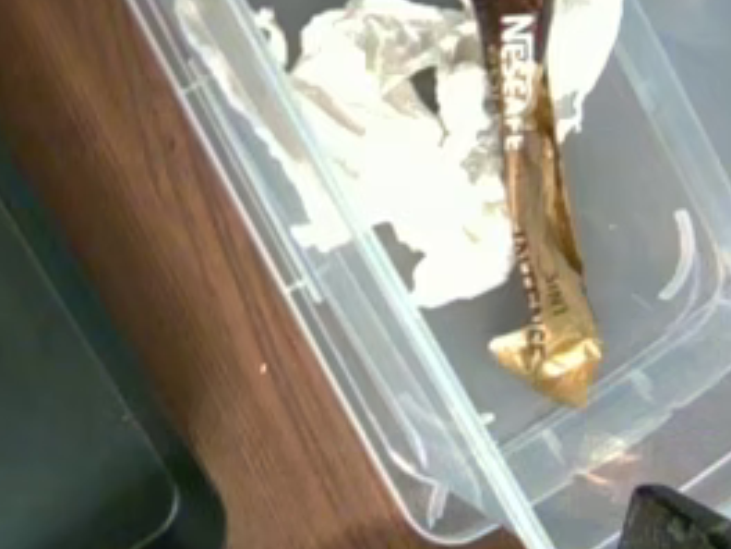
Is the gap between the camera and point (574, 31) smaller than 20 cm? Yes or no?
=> no
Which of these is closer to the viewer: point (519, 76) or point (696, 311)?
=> point (519, 76)
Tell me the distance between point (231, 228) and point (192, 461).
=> ~8.8 cm
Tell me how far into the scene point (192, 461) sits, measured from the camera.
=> ~31.3 cm
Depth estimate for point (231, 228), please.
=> ~34.2 cm
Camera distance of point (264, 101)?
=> ~28.3 cm
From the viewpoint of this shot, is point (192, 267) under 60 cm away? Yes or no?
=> yes
